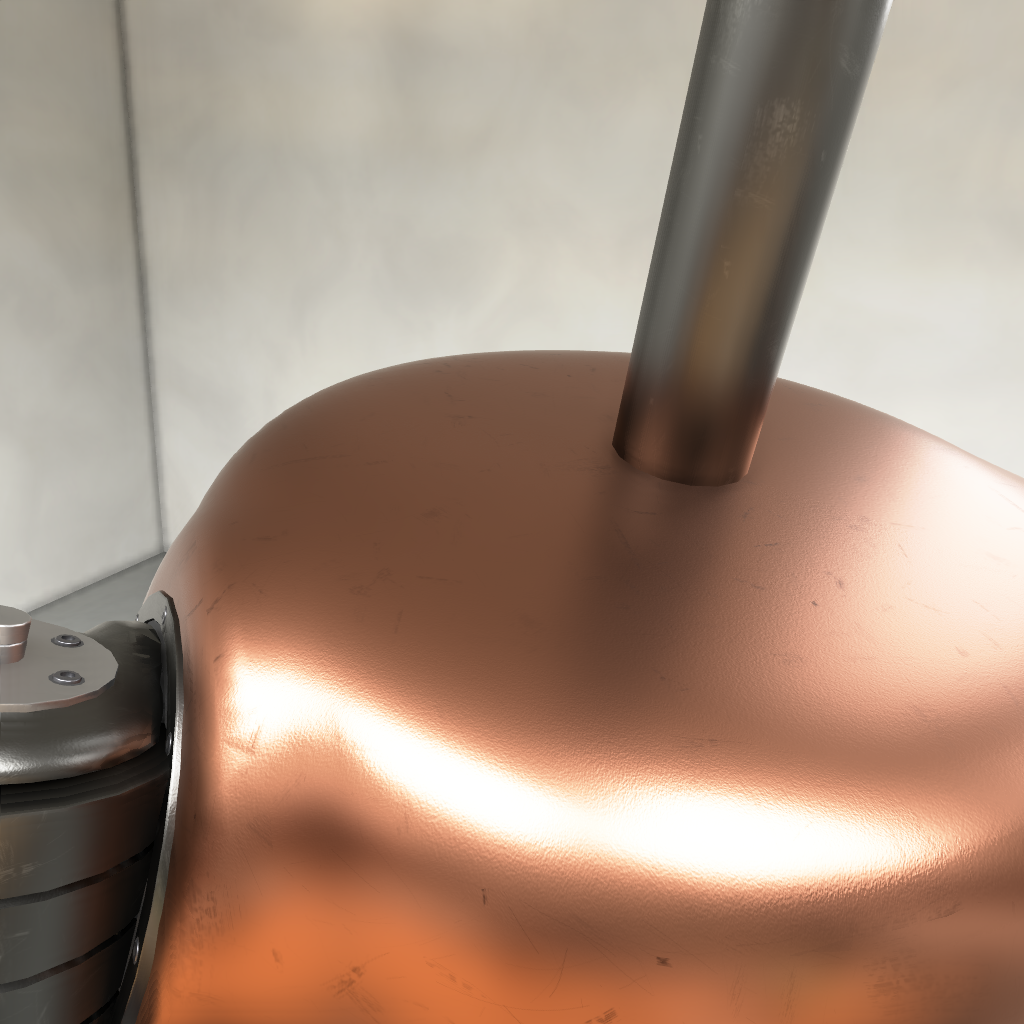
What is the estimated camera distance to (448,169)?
2.24 metres

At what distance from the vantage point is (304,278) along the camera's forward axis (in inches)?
98.57

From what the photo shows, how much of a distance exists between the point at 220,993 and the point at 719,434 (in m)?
0.22

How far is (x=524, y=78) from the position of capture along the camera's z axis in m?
2.10

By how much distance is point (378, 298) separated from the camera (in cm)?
243.0

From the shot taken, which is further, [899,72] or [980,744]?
[899,72]

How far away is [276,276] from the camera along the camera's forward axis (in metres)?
2.54

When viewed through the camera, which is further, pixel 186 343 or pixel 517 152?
pixel 186 343

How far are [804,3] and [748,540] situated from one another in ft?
0.50

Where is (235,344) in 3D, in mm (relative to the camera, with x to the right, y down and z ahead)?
(-860, -521, 2667)

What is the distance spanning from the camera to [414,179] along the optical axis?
2.29 metres

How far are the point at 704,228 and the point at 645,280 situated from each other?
195.0cm

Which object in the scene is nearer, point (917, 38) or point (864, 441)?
point (864, 441)

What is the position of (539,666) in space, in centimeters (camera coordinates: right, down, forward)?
(0.7, 3.7, 20.8)

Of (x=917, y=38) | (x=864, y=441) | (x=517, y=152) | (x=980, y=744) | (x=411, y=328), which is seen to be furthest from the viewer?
(x=411, y=328)

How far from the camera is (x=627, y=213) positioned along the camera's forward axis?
210.1 centimetres

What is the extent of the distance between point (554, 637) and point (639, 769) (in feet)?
0.14

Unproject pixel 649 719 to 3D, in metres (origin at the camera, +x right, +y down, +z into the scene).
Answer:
(0.032, 0.048, 0.198)

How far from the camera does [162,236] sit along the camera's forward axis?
8.707 ft

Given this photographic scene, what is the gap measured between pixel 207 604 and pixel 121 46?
9.408 ft

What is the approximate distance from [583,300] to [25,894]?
213.7 cm

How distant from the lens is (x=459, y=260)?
2.30 m

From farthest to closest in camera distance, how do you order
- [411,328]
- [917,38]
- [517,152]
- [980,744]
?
[411,328]
[517,152]
[917,38]
[980,744]
